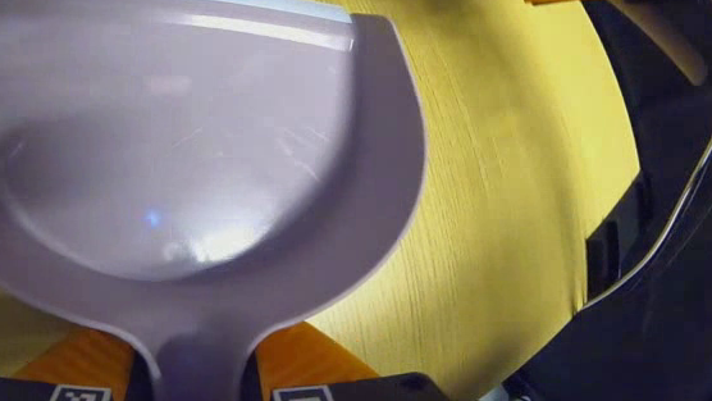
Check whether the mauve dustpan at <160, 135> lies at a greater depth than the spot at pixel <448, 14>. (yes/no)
no
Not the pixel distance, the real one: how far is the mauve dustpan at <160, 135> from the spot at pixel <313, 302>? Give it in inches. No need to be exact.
~4in
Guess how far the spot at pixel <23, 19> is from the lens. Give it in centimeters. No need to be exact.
It's roughly 11cm from the lens.
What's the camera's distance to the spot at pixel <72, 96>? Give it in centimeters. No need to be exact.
Roughly 12cm from the viewpoint.
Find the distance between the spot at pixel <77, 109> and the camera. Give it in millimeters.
It's 126mm away.
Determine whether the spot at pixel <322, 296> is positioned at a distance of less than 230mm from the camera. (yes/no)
yes
